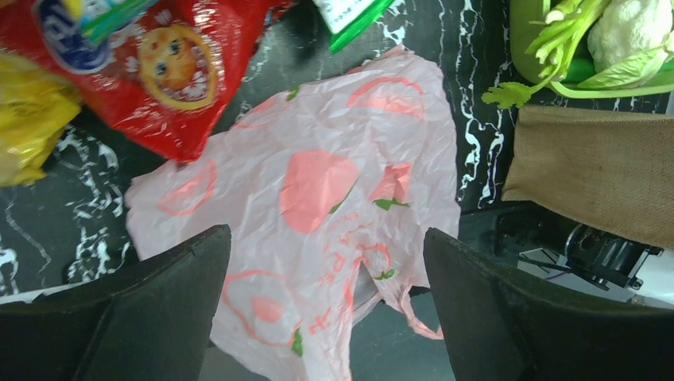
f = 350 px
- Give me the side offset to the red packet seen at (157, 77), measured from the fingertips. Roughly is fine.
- left: 0.14 meters
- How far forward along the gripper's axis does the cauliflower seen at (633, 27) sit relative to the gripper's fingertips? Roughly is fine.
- 0.30 meters
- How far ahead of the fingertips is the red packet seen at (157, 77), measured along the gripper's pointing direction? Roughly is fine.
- 0.17 meters
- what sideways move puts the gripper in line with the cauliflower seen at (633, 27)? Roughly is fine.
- right: 0.33 meters
